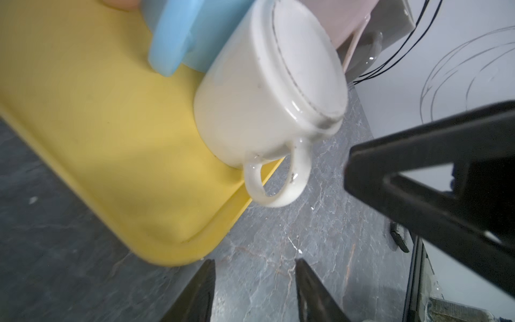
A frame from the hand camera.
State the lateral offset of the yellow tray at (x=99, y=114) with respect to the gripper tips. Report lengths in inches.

left 3.4 in

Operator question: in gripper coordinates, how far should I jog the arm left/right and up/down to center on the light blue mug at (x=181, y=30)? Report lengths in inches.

left 1.4 in / up 4.1 in

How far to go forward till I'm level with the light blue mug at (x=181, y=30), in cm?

4.7 cm

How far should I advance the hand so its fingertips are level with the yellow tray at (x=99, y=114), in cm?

4.2 cm

